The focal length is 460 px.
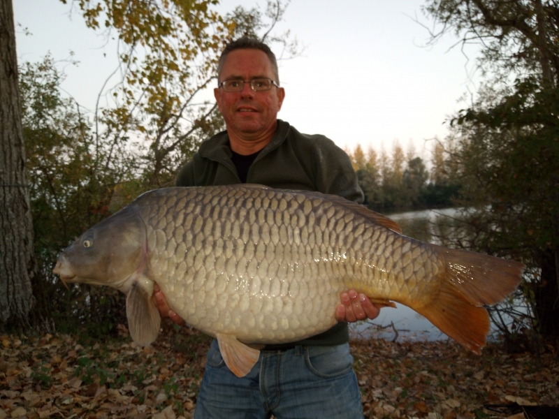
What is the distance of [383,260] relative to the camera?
140 centimetres

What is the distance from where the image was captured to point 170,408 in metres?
2.82

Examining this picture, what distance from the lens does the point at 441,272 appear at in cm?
140

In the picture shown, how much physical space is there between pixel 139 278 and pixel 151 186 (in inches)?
184

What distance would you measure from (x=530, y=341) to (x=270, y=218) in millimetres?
5066

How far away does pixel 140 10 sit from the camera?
5.66 metres

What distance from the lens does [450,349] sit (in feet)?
20.2

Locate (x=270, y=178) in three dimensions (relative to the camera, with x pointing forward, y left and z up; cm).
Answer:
(166, 3, 11)

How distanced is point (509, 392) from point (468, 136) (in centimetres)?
407

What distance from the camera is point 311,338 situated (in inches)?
59.4

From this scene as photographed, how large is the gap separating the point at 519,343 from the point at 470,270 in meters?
4.80

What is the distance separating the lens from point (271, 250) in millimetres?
1398

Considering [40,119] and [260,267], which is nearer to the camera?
[260,267]

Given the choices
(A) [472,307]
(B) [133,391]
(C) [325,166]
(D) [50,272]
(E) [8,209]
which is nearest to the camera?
(A) [472,307]

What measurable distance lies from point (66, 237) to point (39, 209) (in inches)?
15.7

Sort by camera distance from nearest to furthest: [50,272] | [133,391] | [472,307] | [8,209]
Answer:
1. [472,307]
2. [133,391]
3. [8,209]
4. [50,272]

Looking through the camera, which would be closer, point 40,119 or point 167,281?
point 167,281

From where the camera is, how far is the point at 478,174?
19.5ft

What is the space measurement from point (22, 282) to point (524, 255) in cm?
489

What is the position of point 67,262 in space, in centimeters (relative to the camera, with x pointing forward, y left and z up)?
(153, 70, -17)

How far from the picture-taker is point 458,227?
19.0 feet

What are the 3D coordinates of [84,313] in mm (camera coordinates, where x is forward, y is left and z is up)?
(5082, 2139, -1137)

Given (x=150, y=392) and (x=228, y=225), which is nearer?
(x=228, y=225)
